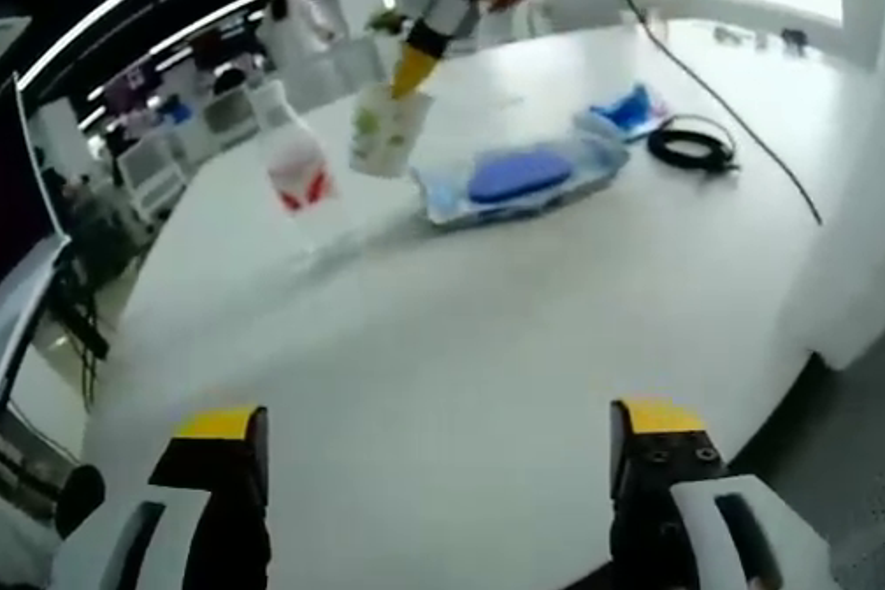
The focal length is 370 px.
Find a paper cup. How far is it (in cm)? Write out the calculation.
Location: (385, 123)
Opposite edges: (354, 123), (417, 139)
Apparent size = sqrt((417 - 354)^2 + (139 - 123)^2) = 65 px
Physical size: about 5.7 cm
Distance = focal length * physical size / apparent size = 370 * 5.7 / 65 = 32.4 cm
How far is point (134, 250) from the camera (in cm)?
273.4
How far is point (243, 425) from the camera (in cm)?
9.1
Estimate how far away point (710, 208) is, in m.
0.271
